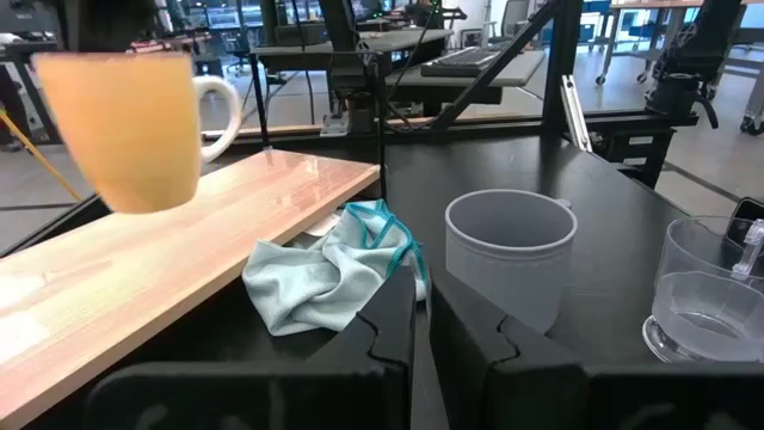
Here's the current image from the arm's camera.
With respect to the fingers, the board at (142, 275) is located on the left.
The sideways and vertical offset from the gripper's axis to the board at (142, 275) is 206mm left and 92mm down.
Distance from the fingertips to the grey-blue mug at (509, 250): 135mm.
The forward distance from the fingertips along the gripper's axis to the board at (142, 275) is 177mm.
